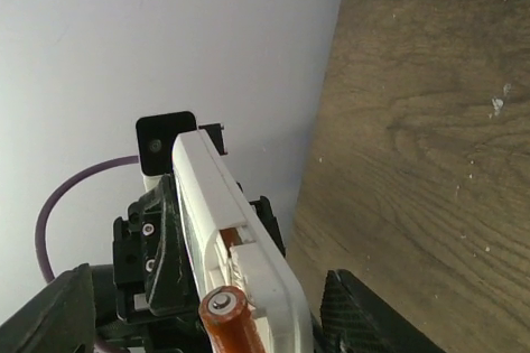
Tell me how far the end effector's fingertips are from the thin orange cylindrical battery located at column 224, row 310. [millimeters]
6 mm
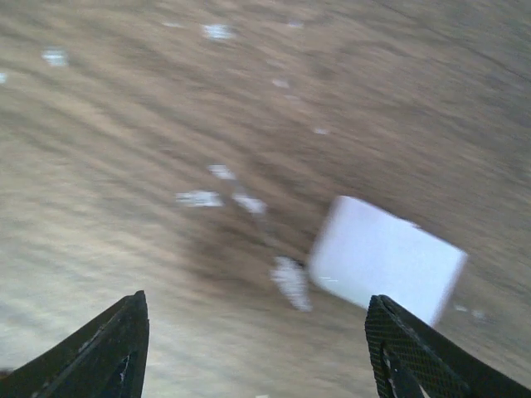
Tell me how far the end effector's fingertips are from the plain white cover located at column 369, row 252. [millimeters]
49 mm
